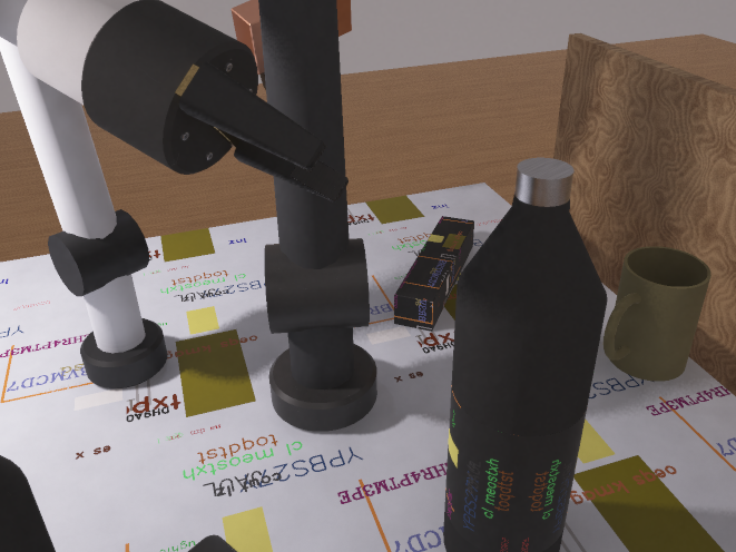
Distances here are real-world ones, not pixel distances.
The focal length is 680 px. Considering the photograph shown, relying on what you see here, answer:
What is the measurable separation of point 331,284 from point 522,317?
226 millimetres

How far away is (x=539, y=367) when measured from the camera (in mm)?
386

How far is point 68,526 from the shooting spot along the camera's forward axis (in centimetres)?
55.1

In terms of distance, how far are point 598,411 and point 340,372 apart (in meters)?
0.248

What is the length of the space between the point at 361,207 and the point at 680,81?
46.1cm

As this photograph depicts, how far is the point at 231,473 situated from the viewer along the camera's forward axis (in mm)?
594

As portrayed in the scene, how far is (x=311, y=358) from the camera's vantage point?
61.2 centimetres

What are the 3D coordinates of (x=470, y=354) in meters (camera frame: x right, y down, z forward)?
(0.061, 0.047, 0.407)

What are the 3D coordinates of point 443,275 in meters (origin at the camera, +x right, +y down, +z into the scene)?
(0.087, -0.001, 0.783)

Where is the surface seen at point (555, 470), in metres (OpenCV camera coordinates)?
(0.118, 0.123, 0.435)

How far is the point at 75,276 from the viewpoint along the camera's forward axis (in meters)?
0.619

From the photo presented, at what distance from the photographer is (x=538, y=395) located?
39.7cm

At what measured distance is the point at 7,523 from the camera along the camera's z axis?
10.51 inches

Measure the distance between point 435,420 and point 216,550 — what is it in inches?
8.99

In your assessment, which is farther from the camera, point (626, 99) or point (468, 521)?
point (626, 99)

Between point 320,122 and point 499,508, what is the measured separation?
1.016ft

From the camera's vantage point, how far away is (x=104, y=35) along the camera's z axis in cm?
35.4

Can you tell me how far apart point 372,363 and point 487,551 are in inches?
8.89

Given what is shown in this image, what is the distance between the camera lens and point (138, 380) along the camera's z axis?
2.257ft
